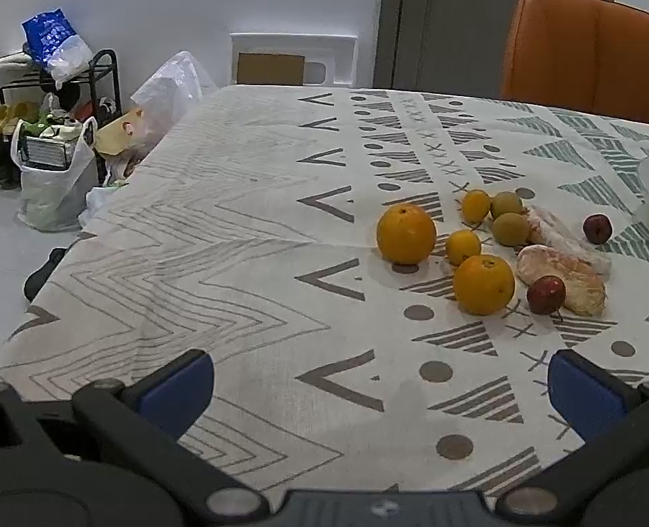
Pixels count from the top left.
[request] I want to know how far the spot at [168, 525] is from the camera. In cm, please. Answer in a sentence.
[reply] Its depth is about 5.6 cm.
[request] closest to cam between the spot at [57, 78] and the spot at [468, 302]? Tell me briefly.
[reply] The spot at [468, 302], by the look of it.
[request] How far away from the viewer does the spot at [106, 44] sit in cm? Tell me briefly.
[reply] Roughly 171.6 cm from the viewpoint.
